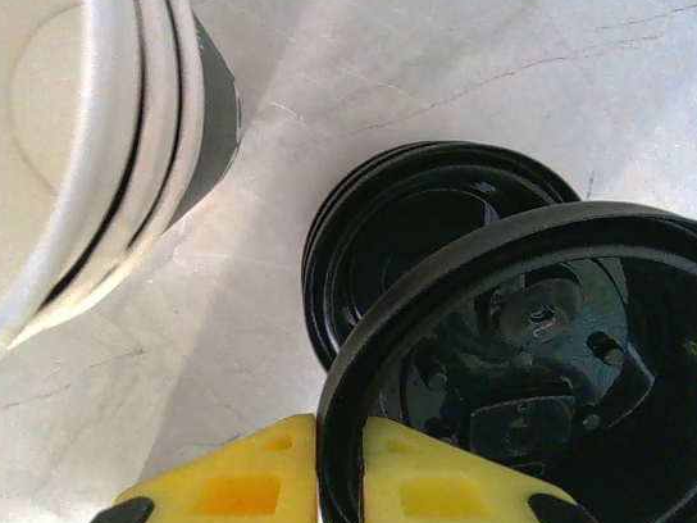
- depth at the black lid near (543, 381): 11.2 cm
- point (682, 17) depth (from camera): 18.1 cm
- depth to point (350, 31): 17.9 cm
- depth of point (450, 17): 17.9 cm
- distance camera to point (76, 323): 20.1 cm
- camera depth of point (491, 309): 10.2 cm
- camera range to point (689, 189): 19.5 cm
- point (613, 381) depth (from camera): 11.4 cm
